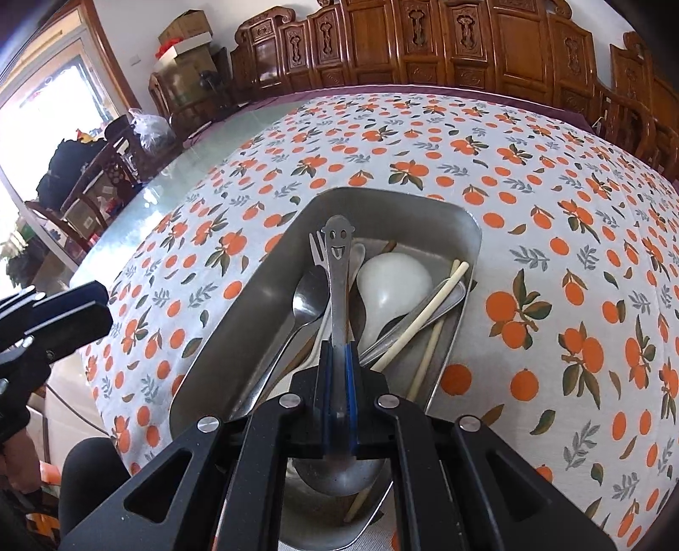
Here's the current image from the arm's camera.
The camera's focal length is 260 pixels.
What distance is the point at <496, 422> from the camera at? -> I'd say 12.0 centimetres.
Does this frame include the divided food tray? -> no
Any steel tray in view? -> yes
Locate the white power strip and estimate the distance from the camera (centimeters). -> This photo doesn't show any white power strip.
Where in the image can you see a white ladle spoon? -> <392, 281>
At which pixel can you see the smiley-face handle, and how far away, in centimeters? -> <337, 250>, 15.5 centimetres
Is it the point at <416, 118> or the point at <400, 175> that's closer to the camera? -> Should be the point at <400, 175>.
